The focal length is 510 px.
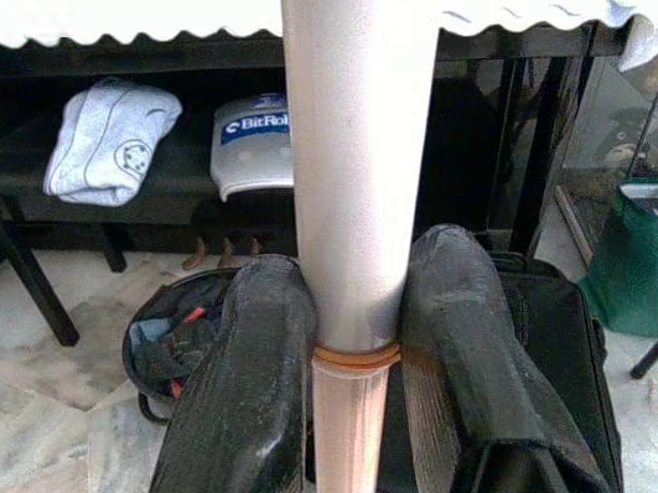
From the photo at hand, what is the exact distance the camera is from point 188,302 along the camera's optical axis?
0.810 metres

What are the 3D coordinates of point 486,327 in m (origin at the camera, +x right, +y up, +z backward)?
(0.023, -0.012, -0.073)

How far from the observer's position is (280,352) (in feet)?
0.232

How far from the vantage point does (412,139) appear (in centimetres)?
7.8

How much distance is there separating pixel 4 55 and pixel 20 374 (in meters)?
0.682

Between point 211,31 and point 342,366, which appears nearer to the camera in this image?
point 342,366

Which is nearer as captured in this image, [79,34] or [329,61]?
[329,61]

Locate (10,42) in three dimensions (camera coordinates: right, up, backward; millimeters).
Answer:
(-474, 304, -723)

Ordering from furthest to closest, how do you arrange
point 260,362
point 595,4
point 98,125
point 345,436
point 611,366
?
1. point 611,366
2. point 98,125
3. point 595,4
4. point 345,436
5. point 260,362

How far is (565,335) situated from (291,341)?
0.799 metres

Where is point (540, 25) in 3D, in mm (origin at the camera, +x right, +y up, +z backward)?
(268, 280, -636)

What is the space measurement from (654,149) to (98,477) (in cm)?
135.8

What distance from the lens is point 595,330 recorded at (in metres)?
0.804

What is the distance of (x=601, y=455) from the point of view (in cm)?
60.9

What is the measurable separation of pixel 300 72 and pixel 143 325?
2.563 ft

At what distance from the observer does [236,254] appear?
1275 mm

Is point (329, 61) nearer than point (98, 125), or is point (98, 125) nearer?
point (329, 61)

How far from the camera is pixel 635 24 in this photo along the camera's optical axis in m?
0.600

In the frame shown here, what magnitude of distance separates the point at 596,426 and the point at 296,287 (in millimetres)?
692

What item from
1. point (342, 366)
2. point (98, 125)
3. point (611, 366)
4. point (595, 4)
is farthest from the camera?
point (611, 366)

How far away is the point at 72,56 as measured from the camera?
28.90 inches

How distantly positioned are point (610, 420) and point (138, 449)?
0.788m

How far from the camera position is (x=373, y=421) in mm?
122
